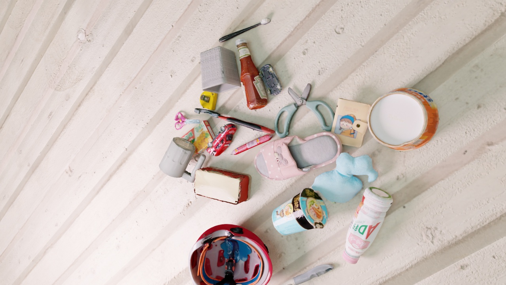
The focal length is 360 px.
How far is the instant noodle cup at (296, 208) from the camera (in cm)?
96.7
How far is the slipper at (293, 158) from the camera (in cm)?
97.7
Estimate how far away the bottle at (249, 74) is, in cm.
103.9
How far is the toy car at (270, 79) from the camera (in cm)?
101.8
